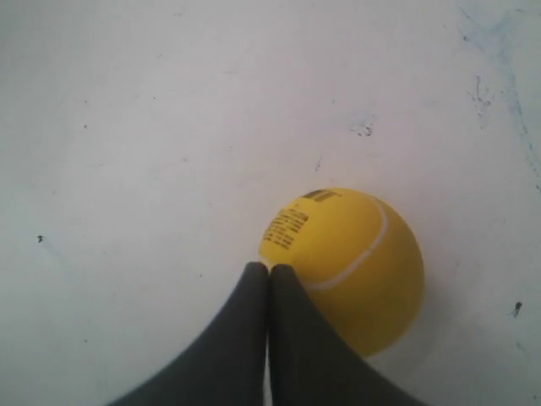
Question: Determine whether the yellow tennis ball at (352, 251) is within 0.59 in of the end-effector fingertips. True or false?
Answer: False

